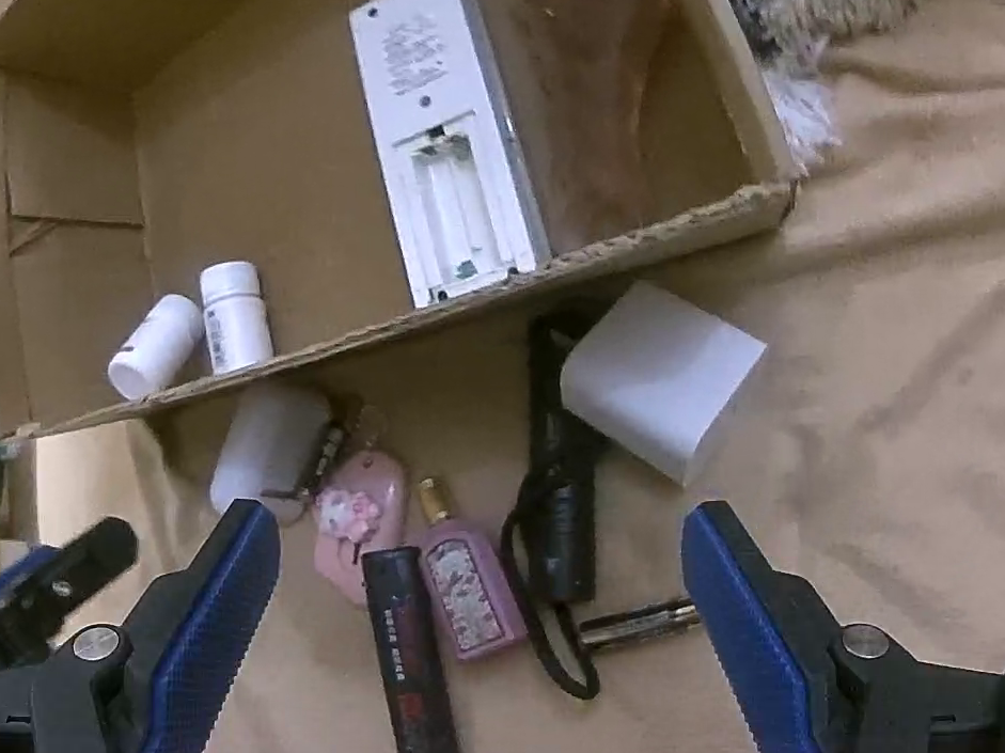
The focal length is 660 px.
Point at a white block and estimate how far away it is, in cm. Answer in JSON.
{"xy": [662, 380], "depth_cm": 16.2}
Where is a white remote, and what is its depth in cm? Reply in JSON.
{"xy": [449, 145], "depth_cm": 21.1}
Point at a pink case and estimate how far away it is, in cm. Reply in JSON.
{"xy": [363, 519], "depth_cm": 21.2}
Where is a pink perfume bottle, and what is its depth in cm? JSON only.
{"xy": [470, 589], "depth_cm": 19.3}
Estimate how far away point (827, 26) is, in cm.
17.0
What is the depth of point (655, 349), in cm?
16.8
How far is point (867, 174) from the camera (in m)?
0.17
